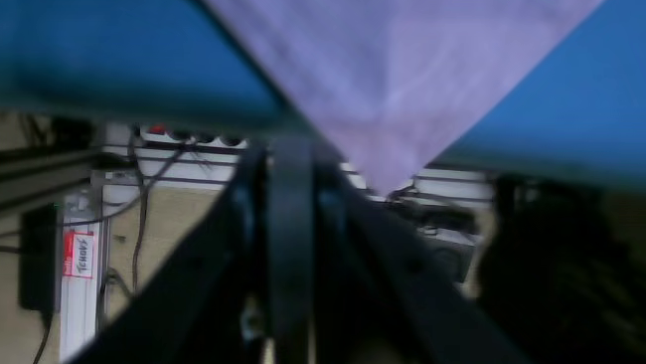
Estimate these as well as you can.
Operator: Distance of the point at (152, 92) from the lens in inches?
Robot: It's 7.2 inches away.
Operator: What's the length of the vector from the point at (52, 68) to the point at (154, 196) in inches?
Robot: It comes to 30.3 inches.
Operator: How far does the point at (23, 100) lie from the point of view of this shot in inches?
Robot: Close to 7.5 inches.
Operator: In terms of depth, which comes first from the camera: the point at (609, 175) or the point at (52, 68)?
Robot: That's the point at (52, 68).
Operator: Camera-to-point at (606, 101) range in inches?
Robot: I'd estimate 7.7 inches.
